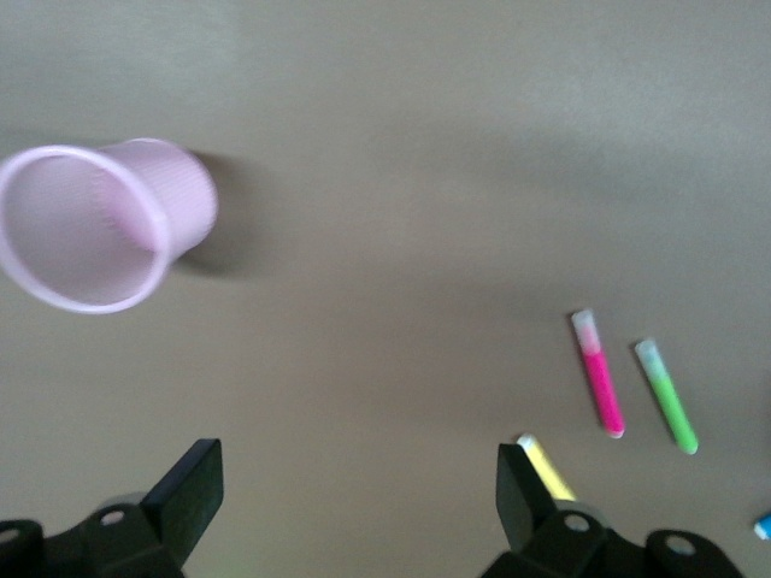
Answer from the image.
Query: if the hand moves 10 cm straight ahead, does it still fall short of the green pen @ x=646, y=349
Result: Yes.
Query: if the hand moves 8 cm straight ahead, does it still fall short of the pink cup @ x=98, y=222
Result: Yes.
Query: if the hand moves 32 cm straight ahead, does it still fall short of the pink marker @ x=595, y=361
Result: No.
Query: Which vertical way does the arm shift, in its camera's picture, to aim straight at the pink cup @ x=98, y=222?
Result: Up.
Query: What's the sideways correction so the jaws line up with the pink marker @ x=595, y=361?
Result: Right by 18.2 cm.
